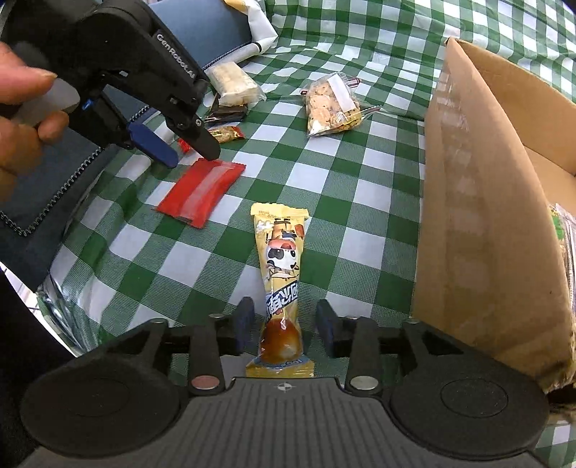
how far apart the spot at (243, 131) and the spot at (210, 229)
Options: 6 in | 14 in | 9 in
6 in
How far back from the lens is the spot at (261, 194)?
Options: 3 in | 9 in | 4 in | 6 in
9 in
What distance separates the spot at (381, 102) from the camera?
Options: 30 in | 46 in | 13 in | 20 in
13 in
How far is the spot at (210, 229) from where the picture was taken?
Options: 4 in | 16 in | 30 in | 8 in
8 in
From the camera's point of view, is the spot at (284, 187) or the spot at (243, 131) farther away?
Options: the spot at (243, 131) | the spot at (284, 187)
the spot at (243, 131)
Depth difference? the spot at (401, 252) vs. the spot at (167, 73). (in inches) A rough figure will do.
4 in
